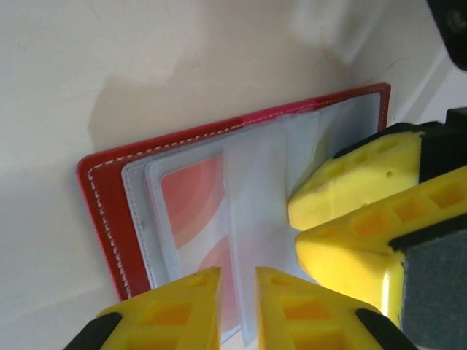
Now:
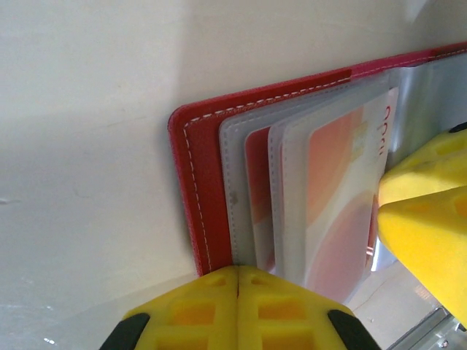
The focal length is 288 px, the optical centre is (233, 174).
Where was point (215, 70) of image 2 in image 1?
[115, 127]
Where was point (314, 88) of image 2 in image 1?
[209, 135]
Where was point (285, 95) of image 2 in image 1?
[181, 142]
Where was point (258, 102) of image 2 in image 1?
[156, 148]
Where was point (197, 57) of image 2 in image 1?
[98, 118]
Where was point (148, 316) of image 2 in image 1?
on the gripper
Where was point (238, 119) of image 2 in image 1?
[137, 163]
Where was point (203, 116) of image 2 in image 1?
[106, 162]
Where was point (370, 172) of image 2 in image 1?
[270, 201]
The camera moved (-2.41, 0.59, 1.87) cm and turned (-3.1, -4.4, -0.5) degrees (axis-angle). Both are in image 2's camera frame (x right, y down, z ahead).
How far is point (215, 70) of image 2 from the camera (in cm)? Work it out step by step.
Match in image 1: (115, 127)
Lens distortion: small
Corrected for the turn = (115, 127) rotated by (3.1, 4.4, 0.5) degrees = (140, 111)
Shift in x = 140 - 215 = -75 px
Pixels from centre = 140 - 233 = -93 px
Depth = (focal length * move right - pixels from centre * move ahead) / shift = (288 * (-2.41) - (-93) * 1.87) / (-75) = (-694.08 - (-173.91)) / (-75) = -520.17 / (-75) = 6.9 cm
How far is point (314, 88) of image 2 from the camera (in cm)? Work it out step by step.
Match in image 1: (209, 135)
Lens distortion: small
Corrected for the turn = (209, 135) rotated by (3.1, 4.4, 0.5) degrees = (231, 119)
Shift in x = 231 - 314 = -83 px
Pixels from centre = 231 - 233 = -2 px
Depth = (focal length * move right - pixels from centre * move ahead) / shift = (288 * (-2.41) - (-2) * 1.87) / (-83) = (-694.08 - (-3.74)) / (-83) = -690.34 / (-83) = 8.3 cm
